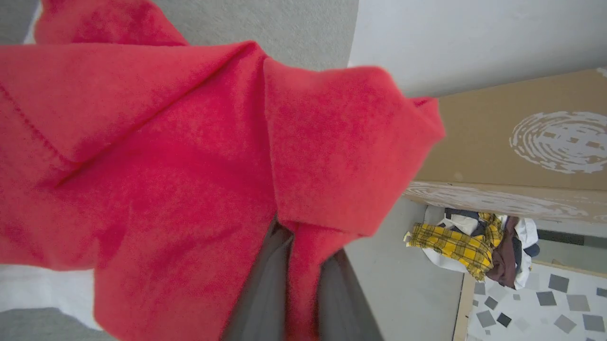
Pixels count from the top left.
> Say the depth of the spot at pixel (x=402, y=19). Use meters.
0.445 meters
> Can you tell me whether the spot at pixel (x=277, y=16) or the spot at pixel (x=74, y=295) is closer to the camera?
The spot at pixel (x=74, y=295)
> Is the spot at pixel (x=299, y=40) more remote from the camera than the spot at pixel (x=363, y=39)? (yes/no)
No
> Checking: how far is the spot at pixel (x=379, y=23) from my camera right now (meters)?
0.467 meters
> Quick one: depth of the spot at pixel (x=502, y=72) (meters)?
0.488 meters
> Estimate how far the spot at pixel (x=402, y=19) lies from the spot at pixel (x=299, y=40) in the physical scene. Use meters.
0.345 meters
